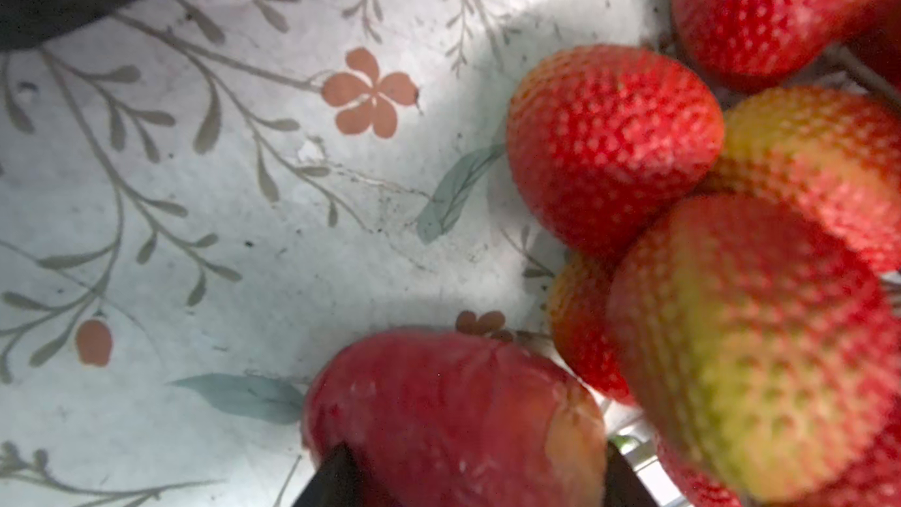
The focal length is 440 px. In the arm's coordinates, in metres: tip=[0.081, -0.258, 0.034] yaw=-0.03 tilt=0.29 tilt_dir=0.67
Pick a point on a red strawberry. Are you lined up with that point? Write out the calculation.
Red strawberry: at (455, 476)
Where the gripper would land: (466, 470)
Error right in the picture ~ -0.005 m
Error up in the picture ~ 0.012 m
Picture right, in the arm's axes = (cos(yaw), sin(yaw)) = (cos(-0.03), sin(-0.03)) = (1.000, -0.030)
Picture up, in the arm's axes = (-sin(yaw), cos(yaw)) = (0.030, 1.000)
Move = error right * picture right + error up * picture up = -0.005 * (1.000, -0.030) + 0.012 * (0.030, 1.000) = (-0.005, 0.012) m
Target = tip + move = (0.081, -0.258) + (-0.005, 0.012) = (0.076, -0.246) m
Length of the move = sqrt((-0.005)**2 + 0.012**2) = 0.013 m
Lined up (within 0.02 m)? 0.013 < 0.02, so yes
